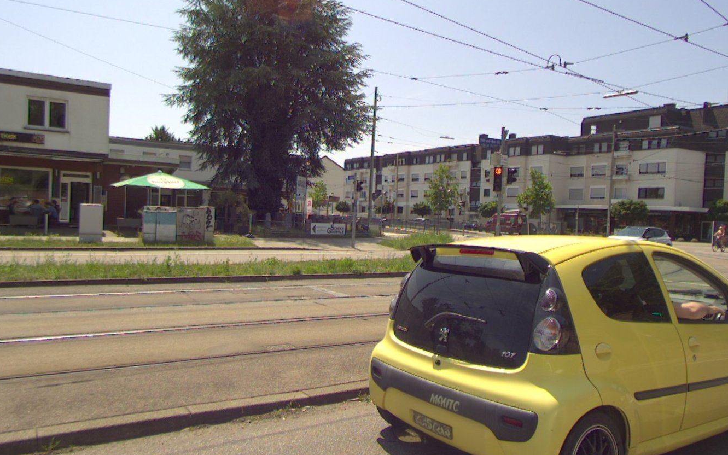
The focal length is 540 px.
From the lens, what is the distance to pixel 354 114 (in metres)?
39.8

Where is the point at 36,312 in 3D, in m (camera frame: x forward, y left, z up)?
(6.83, 4.36, -1.09)

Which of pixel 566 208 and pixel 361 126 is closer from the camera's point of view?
pixel 361 126

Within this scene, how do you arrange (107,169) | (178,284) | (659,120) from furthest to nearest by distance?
(659,120) > (107,169) > (178,284)

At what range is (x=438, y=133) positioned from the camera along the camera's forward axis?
160ft

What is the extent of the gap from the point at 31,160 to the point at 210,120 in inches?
510

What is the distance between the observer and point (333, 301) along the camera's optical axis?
8.94 meters

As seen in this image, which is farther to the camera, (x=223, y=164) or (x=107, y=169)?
(x=223, y=164)

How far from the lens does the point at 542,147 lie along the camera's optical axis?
73.5 meters

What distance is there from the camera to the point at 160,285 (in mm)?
9712

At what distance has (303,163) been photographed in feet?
130

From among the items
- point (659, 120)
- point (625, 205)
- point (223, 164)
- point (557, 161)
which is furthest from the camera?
point (557, 161)

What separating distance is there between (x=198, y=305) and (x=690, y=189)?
71.1m

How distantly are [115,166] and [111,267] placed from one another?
20376 mm

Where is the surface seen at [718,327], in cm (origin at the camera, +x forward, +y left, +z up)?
(380, -235, -64)

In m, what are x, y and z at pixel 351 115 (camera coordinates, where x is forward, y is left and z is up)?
(38.60, 0.97, 7.70)

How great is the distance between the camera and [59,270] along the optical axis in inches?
377

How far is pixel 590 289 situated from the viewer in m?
3.47

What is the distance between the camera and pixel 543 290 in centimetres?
305

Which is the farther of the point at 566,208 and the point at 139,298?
the point at 566,208

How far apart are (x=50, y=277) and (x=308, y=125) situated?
26470 millimetres

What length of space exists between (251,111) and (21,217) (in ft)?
58.4

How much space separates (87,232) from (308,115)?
18.0 m
